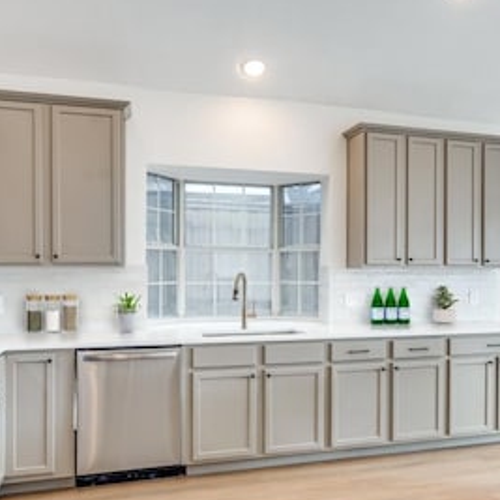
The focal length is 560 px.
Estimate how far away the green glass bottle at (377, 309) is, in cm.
462.9
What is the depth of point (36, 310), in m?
3.814
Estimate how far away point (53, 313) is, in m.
3.826
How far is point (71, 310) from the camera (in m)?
3.891
